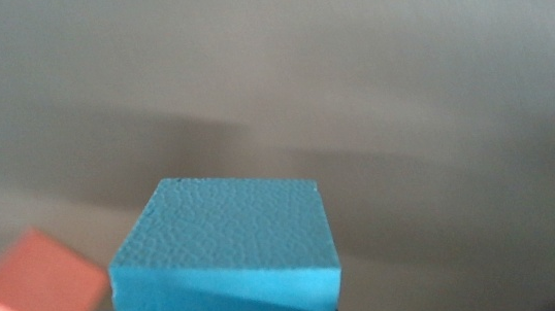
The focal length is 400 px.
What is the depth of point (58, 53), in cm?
21.7
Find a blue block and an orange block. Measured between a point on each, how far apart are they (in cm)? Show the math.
Blue block: pixel (224, 272), depth ≈ 10.0 cm
Orange block: pixel (43, 286), depth ≈ 24.5 cm
Difference across the image ≈ 13.6 cm
Depth difference = 24.5 - 10.0 = 14.5 cm
Total distance = √(difference across the image² + depth difference²) = √(13.6² + 14.5²) = 19.9 cm
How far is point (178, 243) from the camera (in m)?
0.111
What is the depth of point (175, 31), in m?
0.209
